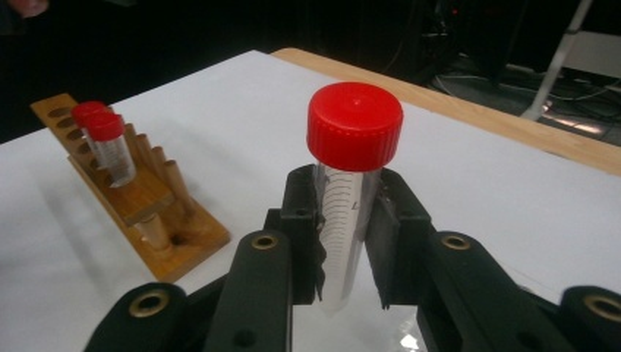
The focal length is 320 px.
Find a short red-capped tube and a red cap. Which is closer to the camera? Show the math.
Short red-capped tube: pixel (104, 122), depth ≈ 20.6 cm
Red cap: pixel (355, 110), depth ≈ 6.0 cm
Comparison: 6.0 < 20.6
Answer: red cap
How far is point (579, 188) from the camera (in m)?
0.319
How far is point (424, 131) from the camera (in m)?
0.408
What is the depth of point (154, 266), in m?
0.259
